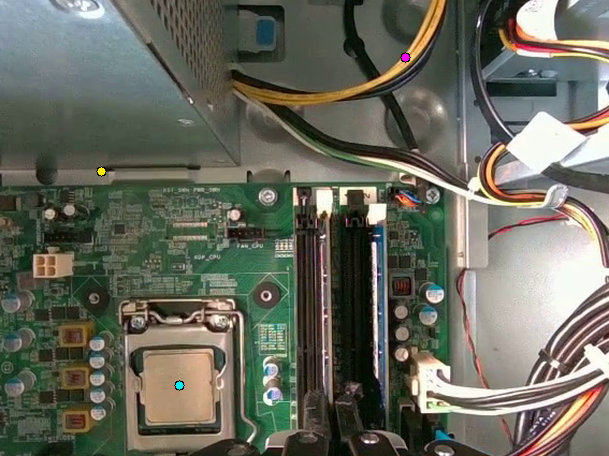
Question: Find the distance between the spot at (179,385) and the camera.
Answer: Somewhere near 17.9 centimeters.

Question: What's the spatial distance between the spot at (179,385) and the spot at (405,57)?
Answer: They're about 15.6 centimeters apart.

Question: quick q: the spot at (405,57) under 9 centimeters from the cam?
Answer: no

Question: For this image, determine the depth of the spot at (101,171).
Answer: Depth: 19.3 centimeters.

